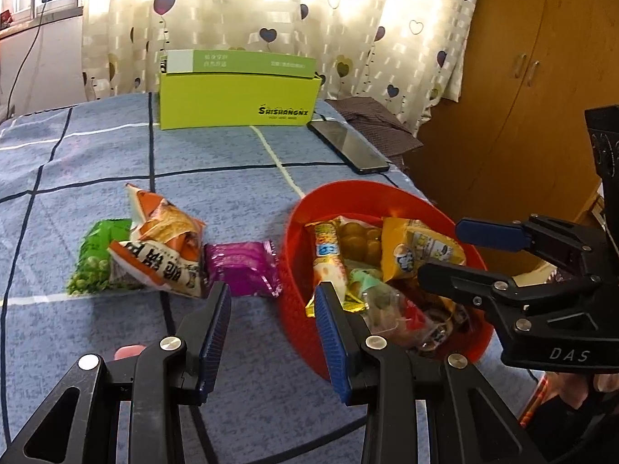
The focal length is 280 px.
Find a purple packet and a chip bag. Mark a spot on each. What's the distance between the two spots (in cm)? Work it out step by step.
Purple packet: at (245, 265), depth ≈ 20.9 cm
Chip bag: at (161, 253), depth ≈ 19.6 cm
Gap in the image plane ≈ 6.2 cm
Depth gap = 20.9 - 19.6 = 1.3 cm
Straight-line distance = √(gap in the image plane² + depth gap²) = √(6.2² + 1.3²) = 6.3 cm
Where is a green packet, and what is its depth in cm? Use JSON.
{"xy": [90, 278], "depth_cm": 18.2}
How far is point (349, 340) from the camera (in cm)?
7.6
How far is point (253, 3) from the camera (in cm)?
56.2
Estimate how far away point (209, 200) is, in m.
0.299
